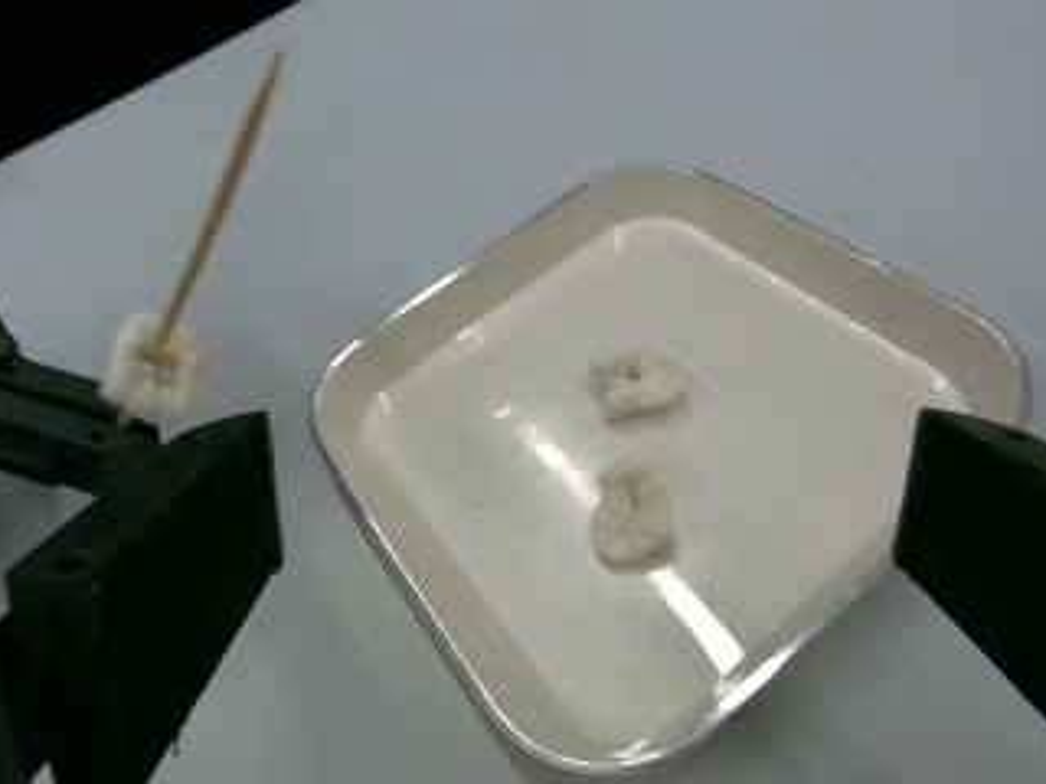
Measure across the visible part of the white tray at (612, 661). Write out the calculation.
True size ≈ 15.0 cm
Edge pixels: (423, 616), (894, 274)
Size in the image = √((894 − 423)² + (616 − 274)²) = 582 px
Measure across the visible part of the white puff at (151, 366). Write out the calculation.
True size ≈ 1.9 cm
Edge pixels: (113, 354), (200, 383)
Size in the image = √((200 − 113)² + (383 − 354)²) = 92 px
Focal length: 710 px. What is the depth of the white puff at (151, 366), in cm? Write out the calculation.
Distance from the camera = focal length × true size ÷ size in the image = 710 × 1.9 ÷ 92 = 14.7 cm
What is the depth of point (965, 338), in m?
0.175
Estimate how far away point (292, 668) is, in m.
0.184
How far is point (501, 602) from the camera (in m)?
0.178
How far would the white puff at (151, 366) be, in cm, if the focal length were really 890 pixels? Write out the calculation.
Distance from the camera = focal length × true size ÷ size in the image = 890 × 1.9 ÷ 92 = 18.4 cm
